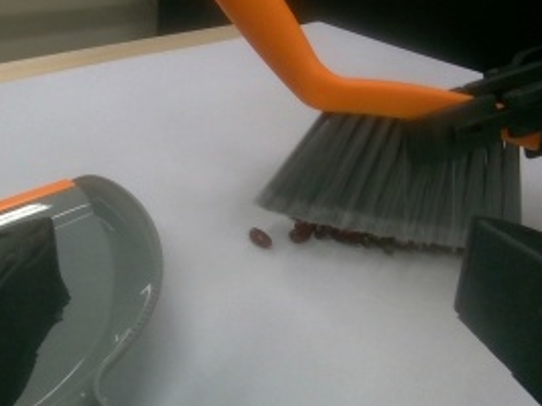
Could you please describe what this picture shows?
A brush with an orange handle and grey bristles is sweeping small reddish-brown pieces on a white surface, with a grey and orange dustpan at the left.
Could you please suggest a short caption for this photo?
Sweeping up on a white tabletop
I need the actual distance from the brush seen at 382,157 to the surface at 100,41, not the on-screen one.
162 centimeters.
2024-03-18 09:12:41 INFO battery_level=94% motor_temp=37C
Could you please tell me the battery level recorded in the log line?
94%
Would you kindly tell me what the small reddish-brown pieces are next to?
The brush's grey bristles
